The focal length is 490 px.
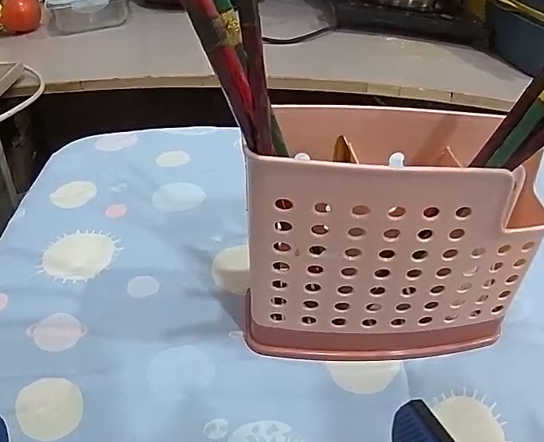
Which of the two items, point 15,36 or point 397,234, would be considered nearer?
point 397,234

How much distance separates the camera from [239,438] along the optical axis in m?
0.263

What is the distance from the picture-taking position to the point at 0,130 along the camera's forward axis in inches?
25.86

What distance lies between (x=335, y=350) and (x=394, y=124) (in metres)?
0.147

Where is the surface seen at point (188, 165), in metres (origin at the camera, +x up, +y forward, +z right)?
(0.056, 0.486, -0.083)

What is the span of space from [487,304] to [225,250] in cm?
20.5

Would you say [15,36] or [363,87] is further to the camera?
[15,36]

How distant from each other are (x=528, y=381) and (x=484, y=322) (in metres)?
0.054

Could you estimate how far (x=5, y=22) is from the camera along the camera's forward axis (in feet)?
2.399

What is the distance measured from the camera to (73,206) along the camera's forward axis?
0.431 metres

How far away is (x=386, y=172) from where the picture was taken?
222 mm

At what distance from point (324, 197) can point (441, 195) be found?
59 millimetres

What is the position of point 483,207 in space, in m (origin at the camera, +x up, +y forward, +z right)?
(0.009, 0.240, 0.111)

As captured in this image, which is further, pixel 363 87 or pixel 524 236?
pixel 363 87

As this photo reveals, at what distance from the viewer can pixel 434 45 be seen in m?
0.747

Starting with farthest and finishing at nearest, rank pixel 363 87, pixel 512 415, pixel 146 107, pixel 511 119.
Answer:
pixel 146 107
pixel 363 87
pixel 512 415
pixel 511 119

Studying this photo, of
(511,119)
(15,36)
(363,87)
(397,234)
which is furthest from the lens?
(15,36)

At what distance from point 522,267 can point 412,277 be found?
0.080 m

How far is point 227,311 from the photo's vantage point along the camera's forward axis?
339mm

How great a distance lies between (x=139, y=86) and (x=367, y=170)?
442 mm

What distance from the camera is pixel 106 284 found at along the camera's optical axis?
1.158 ft

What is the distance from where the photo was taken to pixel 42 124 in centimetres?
72.2

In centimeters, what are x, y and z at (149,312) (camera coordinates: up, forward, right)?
(-6.4, 33.4, -8.6)
